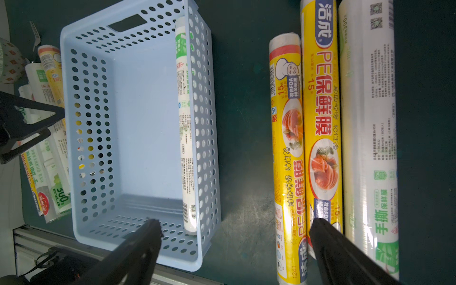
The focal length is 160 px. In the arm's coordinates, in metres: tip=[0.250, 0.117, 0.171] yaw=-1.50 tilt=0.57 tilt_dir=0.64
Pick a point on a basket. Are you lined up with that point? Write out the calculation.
Basket: at (117, 45)
Spot straight below the gripper: (269, 176)
Offset right in the image ≈ -0.279 m
Offset up in the image ≈ 0.220 m
Image right, in the arm's axes = (cos(yaw), sin(yaw)) = (cos(-1.50), sin(-1.50)) = (0.071, -0.997)
Image up, in the arm's axes = (-sin(yaw), cos(yaw)) = (0.997, 0.071)
Move = offset right × image right + offset up × image up = -0.279 × (0.071, -0.997) + 0.220 × (0.997, 0.071) = (0.200, 0.294) m
New position = tip + move = (0.250, 0.117) + (0.200, 0.294) = (0.450, 0.411) m
Distance to move = √(0.200² + 0.294²) = 0.356 m
Lined up (within 0.02 m)? 0.356 ≥ 0.02, so no
